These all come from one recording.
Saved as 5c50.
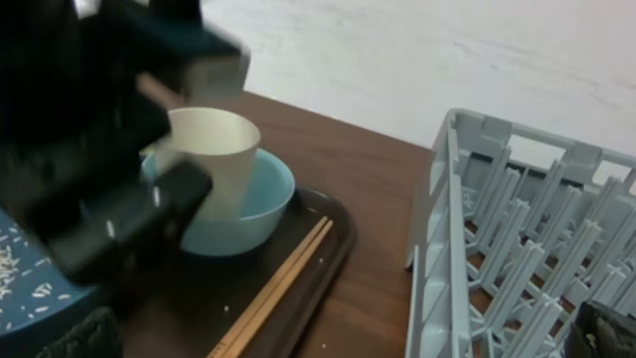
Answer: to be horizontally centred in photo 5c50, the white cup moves right.
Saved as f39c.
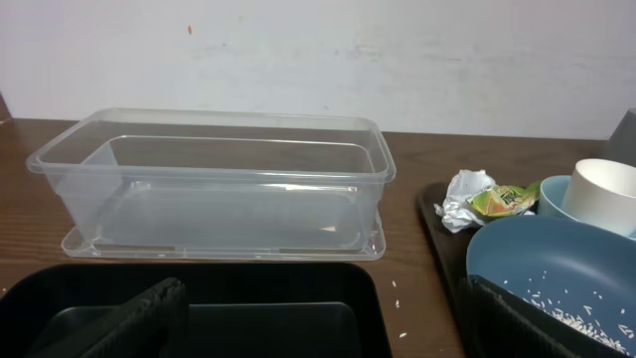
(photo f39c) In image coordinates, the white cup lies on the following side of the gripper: right.
